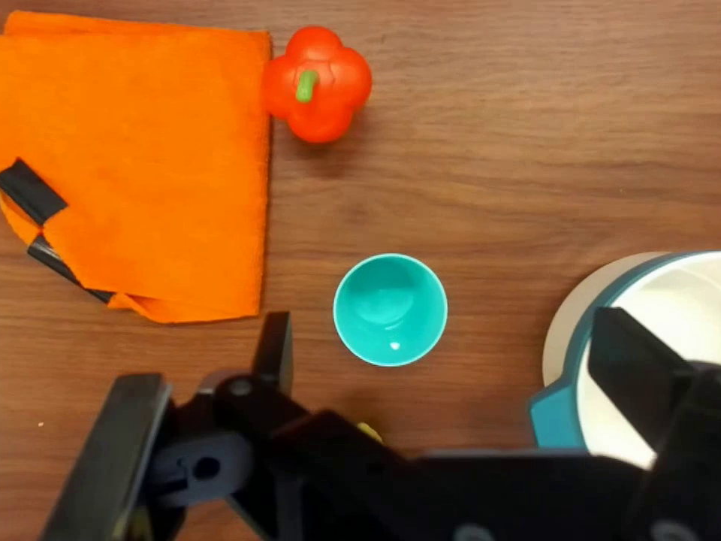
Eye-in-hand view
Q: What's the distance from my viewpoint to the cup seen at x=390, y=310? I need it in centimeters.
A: The depth is 31.3 cm.
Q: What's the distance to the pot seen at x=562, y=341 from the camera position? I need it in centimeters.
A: I'd say 28.4 cm.
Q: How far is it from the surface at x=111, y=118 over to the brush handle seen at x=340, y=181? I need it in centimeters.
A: No brush handle in view, so I can't say.
